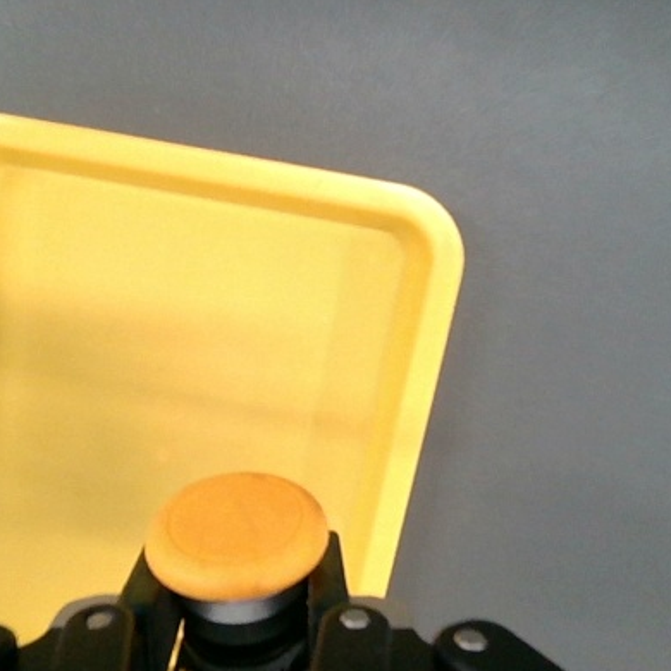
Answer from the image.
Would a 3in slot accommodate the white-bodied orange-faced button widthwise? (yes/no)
yes

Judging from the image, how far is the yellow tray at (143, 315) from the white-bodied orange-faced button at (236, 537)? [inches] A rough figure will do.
9in

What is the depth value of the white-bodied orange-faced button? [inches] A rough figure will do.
5in

